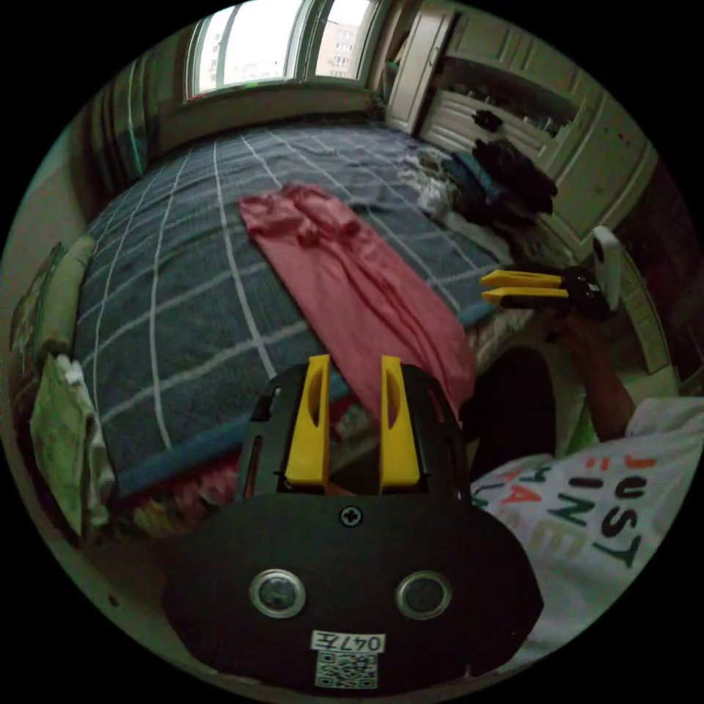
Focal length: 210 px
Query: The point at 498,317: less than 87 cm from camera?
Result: Yes.
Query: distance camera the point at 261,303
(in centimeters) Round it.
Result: 30 cm.
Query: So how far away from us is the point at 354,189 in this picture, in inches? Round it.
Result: 20 in.
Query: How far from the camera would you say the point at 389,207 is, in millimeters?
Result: 490 mm.
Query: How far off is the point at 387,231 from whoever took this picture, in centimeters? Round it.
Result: 44 cm.
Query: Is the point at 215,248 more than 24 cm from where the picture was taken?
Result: Yes.
